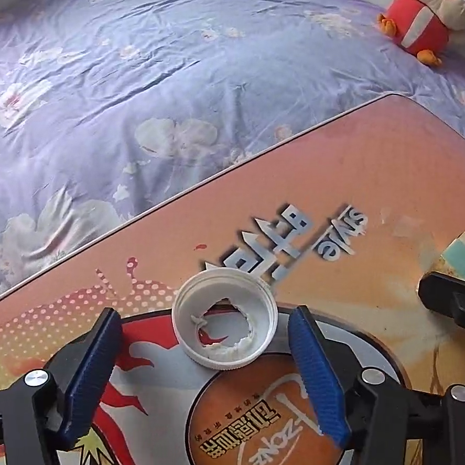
- Taking error as where the robot ended minus where it should be, in image x increasing rightward: if it should be at the chick plush toy @ x=413, y=23 but ended at the torn white foam cup @ x=248, y=293, is the error positive or negative?
- negative
- If both were identical tools, which would look smaller to this wrist camera, the chick plush toy @ x=413, y=23 or the torn white foam cup @ x=248, y=293?
- the chick plush toy
- If a loop walks image rows from top to bottom, which of the chick plush toy @ x=413, y=23 or the torn white foam cup @ x=248, y=293 does it hit last?
- the torn white foam cup
